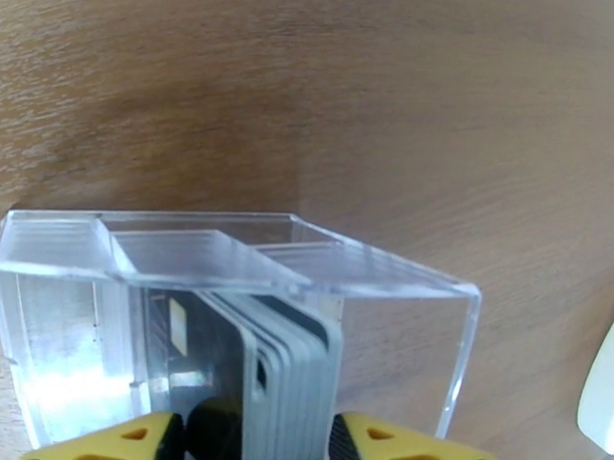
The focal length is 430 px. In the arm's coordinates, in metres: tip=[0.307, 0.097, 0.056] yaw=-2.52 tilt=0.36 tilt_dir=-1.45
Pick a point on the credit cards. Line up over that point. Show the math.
Credit cards: pixel (280, 367)
Where the gripper would land: (279, 419)
Offset right in the image ≈ -0.003 m
Offset up in the image ≈ 0.025 m
Image right, in the arm's axes = (cos(yaw), sin(yaw)) = (cos(-2.52), sin(-2.52)) = (-0.813, -0.582)
Image up, in the arm's axes = (-sin(yaw), cos(yaw)) = (0.582, -0.813)
Move = offset right × image right + offset up × image up = -0.003 × (-0.813, -0.582) + 0.025 × (0.582, -0.813) = (0.017, -0.019) m
Goal = tip + move = (0.307, 0.097) + (0.017, -0.019) = (0.324, 0.078) m
Distance to move = √(0.017² + (-0.019)²) = 0.025 m
Lined up before moving (within 0.02 m)? 0.025 ≥ 0.02, so no
